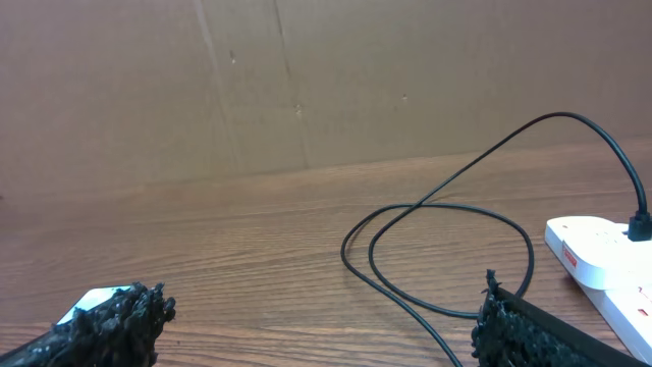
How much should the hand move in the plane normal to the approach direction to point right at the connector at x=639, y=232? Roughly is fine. right by 10 inches; down by 3 inches
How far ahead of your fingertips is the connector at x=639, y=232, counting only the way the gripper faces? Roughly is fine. 6 inches
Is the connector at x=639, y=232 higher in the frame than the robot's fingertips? yes
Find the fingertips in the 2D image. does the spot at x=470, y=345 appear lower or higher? lower
